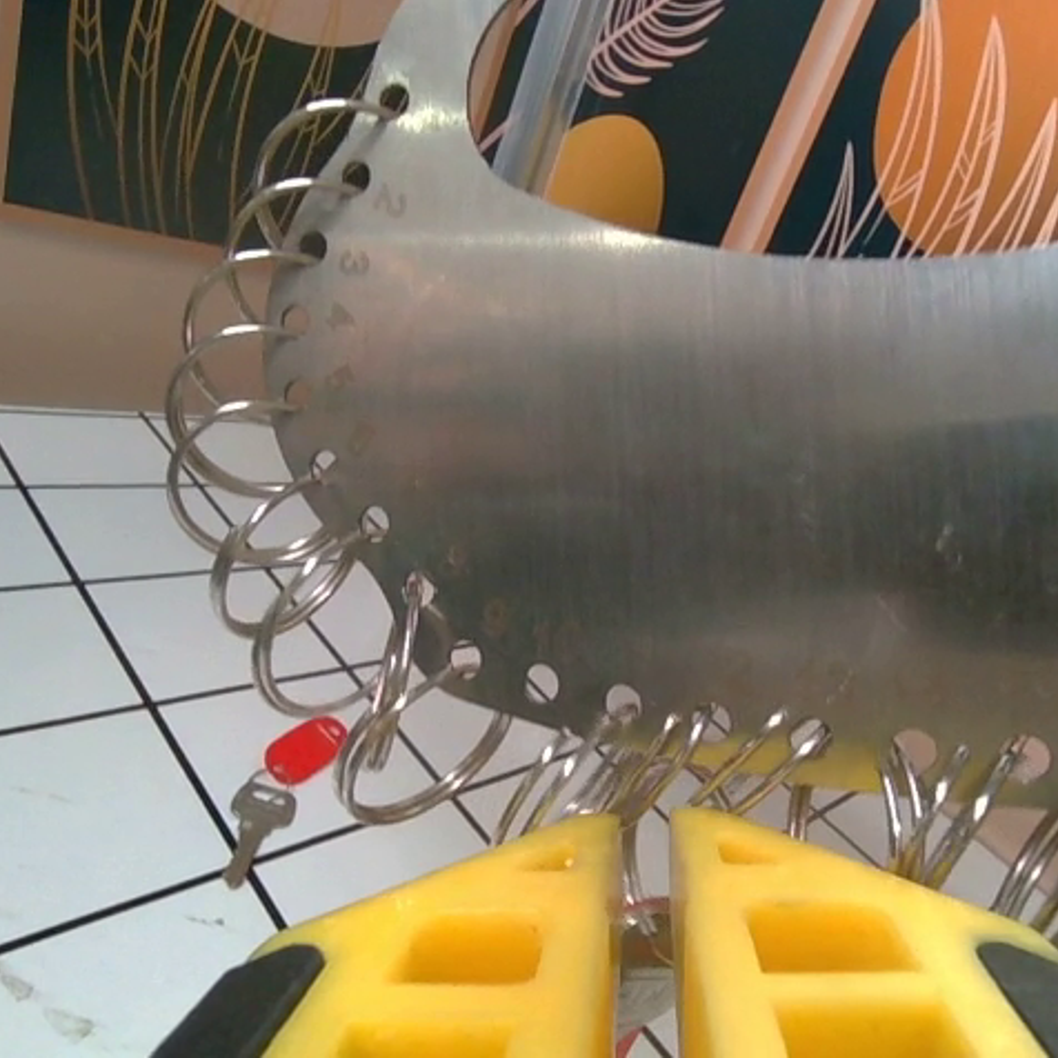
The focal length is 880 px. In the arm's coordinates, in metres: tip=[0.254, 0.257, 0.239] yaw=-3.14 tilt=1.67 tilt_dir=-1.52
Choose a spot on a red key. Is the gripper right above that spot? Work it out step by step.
Red key: pixel (307, 747)
Spot straight below the gripper: (650, 857)
Gap right in the image ≈ -0.082 m
Gap up in the image ≈ 0.265 m
Image right, in the arm's axes = (cos(yaw), sin(yaw)) = (cos(-3.14), sin(-3.14)) = (-1.000, -0.002)
Image up, in the arm's axes = (-sin(yaw), cos(yaw)) = (0.002, -1.000)
Move = gap right * image right + gap up * image up = -0.082 * (-1.000, -0.002) + 0.265 * (0.002, -1.000) = (0.083, -0.265) m
New position = tip + move = (0.254, 0.257) + (0.083, -0.265) = (0.337, -0.008) m
Length of the move = sqrt(0.083^2 + (-0.265)^2) = 0.278 m
Lined up (within 0.02 m)? 0.278 >= 0.02, so no
